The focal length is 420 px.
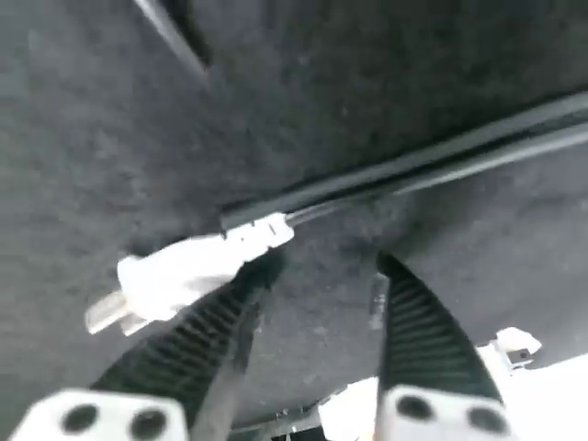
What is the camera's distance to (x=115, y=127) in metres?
0.075

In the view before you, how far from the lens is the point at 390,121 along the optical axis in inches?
3.38

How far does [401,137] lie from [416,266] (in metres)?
0.060

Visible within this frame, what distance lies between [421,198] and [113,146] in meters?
0.074

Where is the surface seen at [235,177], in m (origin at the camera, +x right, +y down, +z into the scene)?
(-0.011, -0.008, 0.090)

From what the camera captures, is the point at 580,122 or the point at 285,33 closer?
the point at 285,33

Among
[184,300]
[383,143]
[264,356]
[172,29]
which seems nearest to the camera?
[172,29]

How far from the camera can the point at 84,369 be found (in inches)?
5.79

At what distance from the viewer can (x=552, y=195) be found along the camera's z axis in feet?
0.388

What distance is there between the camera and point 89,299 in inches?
4.50

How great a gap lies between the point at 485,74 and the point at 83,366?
0.488 ft

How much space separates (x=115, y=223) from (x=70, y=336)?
0.185 ft

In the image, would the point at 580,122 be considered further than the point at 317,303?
No

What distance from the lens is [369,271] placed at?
0.434ft

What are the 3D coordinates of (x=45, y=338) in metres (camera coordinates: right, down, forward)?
(-0.073, 0.037, 0.126)

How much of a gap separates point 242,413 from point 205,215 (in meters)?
0.161

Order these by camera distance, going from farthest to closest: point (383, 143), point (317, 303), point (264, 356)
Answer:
point (264, 356)
point (317, 303)
point (383, 143)

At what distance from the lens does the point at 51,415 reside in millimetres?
72

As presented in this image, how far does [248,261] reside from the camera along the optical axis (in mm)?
114

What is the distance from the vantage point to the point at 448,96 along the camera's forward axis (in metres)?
0.084

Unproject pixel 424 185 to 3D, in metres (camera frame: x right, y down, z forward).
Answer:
(0.032, -0.007, 0.099)

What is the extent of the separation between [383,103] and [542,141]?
41 mm

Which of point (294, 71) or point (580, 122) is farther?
point (580, 122)
